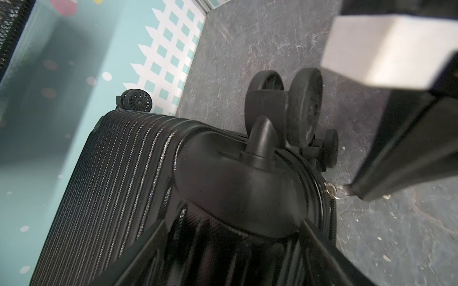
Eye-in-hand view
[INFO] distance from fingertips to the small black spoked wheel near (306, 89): 8.7 cm
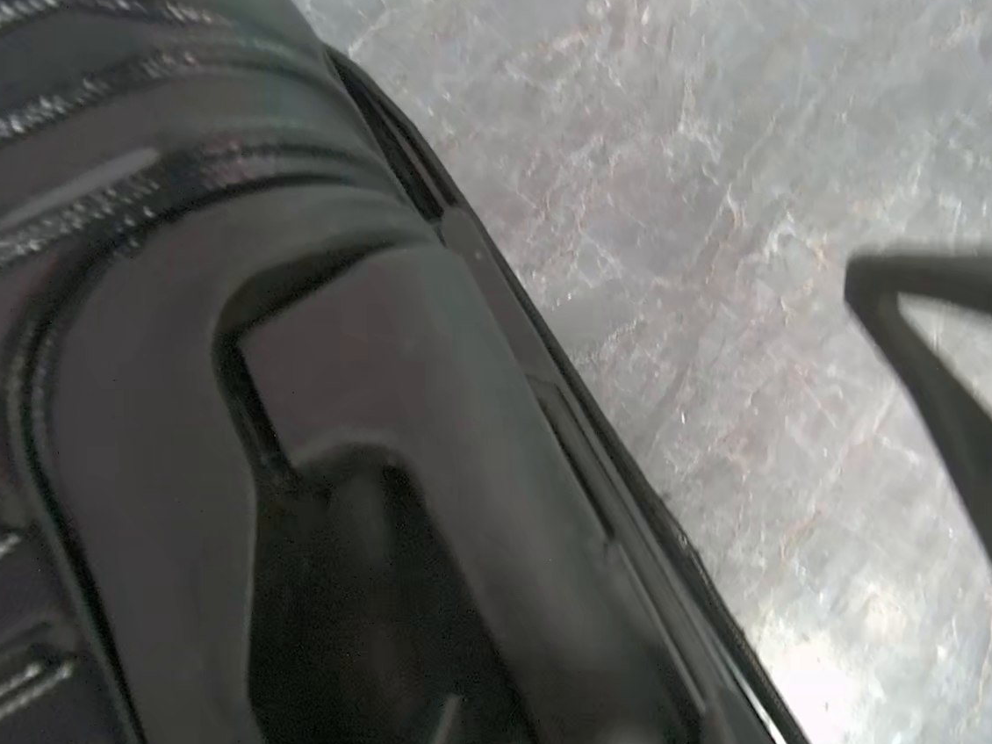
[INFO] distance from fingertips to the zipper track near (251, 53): 12.5 cm
